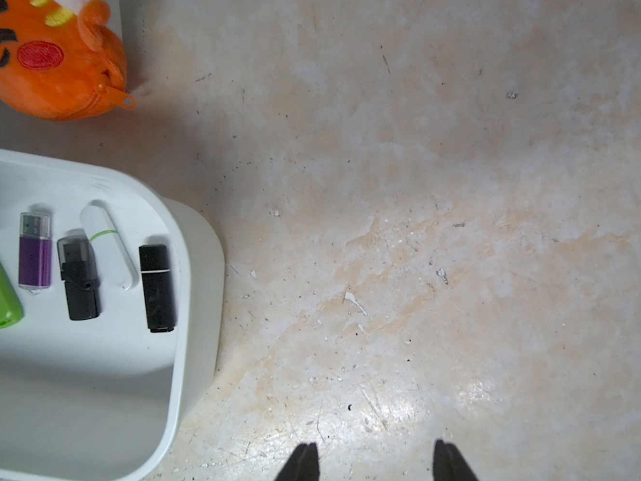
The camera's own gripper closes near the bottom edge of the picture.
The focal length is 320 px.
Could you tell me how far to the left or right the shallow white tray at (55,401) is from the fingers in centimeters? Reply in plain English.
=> The left-right offset of the shallow white tray at (55,401) with respect to the end effector is 21.4 centimeters left.
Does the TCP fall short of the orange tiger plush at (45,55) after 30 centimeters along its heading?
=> No.
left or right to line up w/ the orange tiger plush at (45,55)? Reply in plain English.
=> The orange tiger plush at (45,55) is positioned to the gripper's left.
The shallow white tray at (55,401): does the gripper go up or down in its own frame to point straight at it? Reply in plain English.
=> For pointing at the shallow white tray at (55,401), the required vertical shift in the gripper's frame is down.
